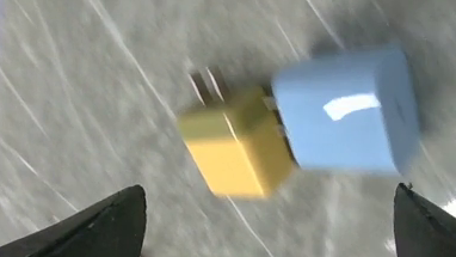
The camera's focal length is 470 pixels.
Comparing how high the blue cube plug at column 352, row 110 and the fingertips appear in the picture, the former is higher.
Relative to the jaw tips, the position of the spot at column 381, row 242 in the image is lower.
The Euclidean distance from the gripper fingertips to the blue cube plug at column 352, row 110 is 4.1cm.
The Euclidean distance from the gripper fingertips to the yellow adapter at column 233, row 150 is 5.8cm.
